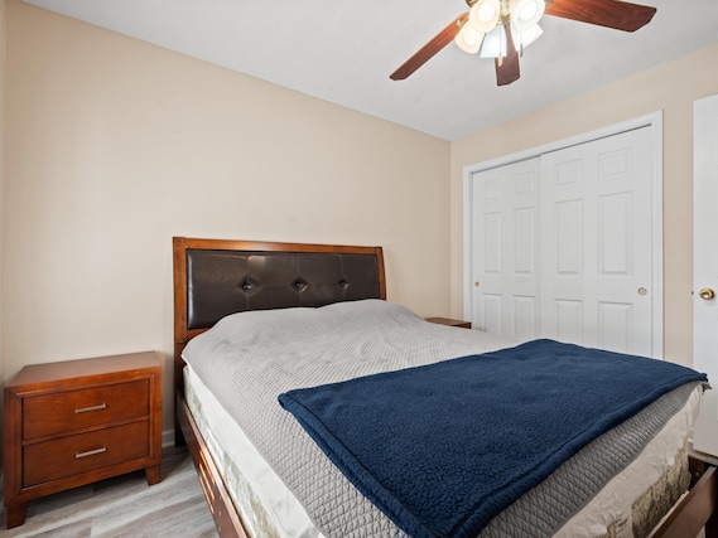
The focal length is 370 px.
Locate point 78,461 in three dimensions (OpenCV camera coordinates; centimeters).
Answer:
(-122, 84, 168)

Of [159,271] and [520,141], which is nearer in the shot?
[159,271]

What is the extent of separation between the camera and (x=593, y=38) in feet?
6.73

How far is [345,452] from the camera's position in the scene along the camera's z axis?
0.76 meters

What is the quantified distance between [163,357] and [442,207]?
8.77 feet

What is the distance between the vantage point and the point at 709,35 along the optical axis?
200cm

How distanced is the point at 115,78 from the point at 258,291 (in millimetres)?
1424

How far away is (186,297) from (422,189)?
7.37 feet

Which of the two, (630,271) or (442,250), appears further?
(442,250)

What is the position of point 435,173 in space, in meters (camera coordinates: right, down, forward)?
(0.76, -0.94, 3.60)

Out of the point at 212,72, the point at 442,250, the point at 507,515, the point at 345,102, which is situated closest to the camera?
the point at 507,515

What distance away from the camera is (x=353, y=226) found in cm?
304

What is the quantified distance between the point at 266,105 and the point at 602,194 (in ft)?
8.11

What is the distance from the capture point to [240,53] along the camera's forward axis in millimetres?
2285

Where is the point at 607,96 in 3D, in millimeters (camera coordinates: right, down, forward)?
(1755, -1218, 2543)

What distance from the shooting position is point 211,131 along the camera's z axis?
240 centimetres

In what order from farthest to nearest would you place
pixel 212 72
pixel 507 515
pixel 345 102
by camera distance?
pixel 345 102 > pixel 212 72 > pixel 507 515

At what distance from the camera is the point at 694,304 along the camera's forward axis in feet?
7.04

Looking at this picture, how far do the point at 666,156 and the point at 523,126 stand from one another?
110cm

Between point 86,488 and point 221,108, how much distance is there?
7.28 feet

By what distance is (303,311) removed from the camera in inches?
88.4

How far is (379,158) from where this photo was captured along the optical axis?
3.20 meters

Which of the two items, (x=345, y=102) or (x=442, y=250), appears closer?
(x=345, y=102)
